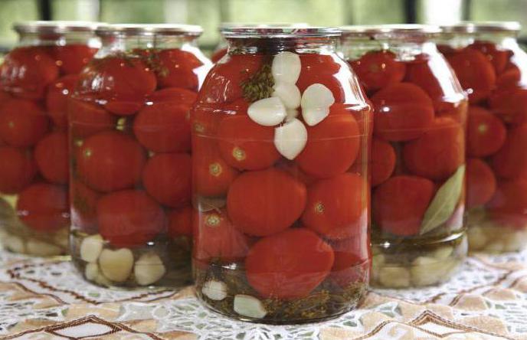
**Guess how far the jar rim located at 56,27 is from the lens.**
1038mm

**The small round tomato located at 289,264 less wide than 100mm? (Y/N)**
Y

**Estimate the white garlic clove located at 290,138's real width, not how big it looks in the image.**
24mm

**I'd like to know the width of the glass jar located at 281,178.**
127mm

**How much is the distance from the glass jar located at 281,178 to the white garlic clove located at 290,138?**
30mm

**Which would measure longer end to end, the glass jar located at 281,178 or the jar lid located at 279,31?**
the glass jar

